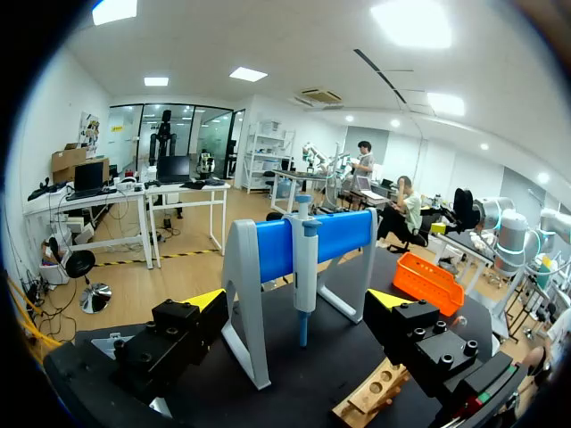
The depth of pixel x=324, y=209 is 2.94 m.
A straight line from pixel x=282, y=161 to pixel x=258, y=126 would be 1.35 m long.
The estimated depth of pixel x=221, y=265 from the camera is 1.74 m.
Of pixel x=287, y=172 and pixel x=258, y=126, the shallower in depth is pixel x=287, y=172.
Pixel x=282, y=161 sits 5.15 m from the camera.
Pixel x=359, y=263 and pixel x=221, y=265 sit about 1.45 m from each other.
